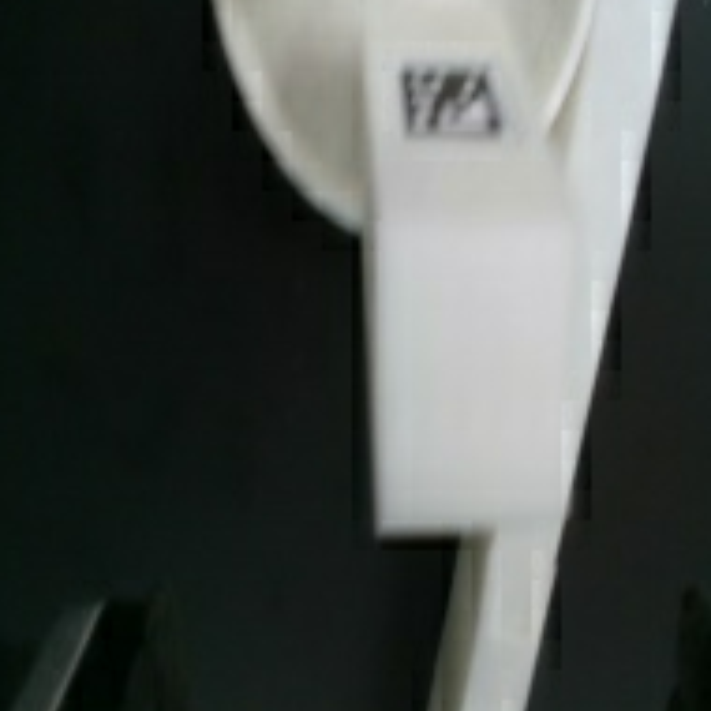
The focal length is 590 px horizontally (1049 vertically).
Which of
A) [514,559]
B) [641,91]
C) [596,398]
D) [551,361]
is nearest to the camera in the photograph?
[551,361]

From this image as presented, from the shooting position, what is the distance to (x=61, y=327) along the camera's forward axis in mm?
195

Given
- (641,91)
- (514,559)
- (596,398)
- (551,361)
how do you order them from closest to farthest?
(551,361)
(641,91)
(514,559)
(596,398)

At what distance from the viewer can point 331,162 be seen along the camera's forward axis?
0.17m

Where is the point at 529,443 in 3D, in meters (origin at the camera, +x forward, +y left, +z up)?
(0.105, -0.031, -0.009)

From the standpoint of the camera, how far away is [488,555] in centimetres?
18.3

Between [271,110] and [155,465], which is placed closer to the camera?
[271,110]

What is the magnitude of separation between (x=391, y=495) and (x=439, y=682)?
0.422 ft

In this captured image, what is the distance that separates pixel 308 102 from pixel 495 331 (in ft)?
0.29

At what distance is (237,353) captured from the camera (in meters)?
0.20

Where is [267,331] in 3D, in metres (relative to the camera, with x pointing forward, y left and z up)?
(0.196, 0.029, 0.005)

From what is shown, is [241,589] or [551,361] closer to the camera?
[551,361]

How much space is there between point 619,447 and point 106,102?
182mm

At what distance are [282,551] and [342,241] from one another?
6.8 centimetres

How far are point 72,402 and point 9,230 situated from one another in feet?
0.12

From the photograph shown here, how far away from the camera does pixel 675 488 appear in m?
0.21

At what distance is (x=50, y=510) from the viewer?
8.19 inches

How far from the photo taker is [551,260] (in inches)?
3.85

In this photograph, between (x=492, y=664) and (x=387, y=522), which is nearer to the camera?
(x=387, y=522)

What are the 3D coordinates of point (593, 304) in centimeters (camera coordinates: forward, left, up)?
(16.5, -6.8, 0.8)

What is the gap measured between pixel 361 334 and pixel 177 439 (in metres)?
0.07

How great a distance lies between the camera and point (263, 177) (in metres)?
0.19

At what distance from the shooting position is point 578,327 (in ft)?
0.55
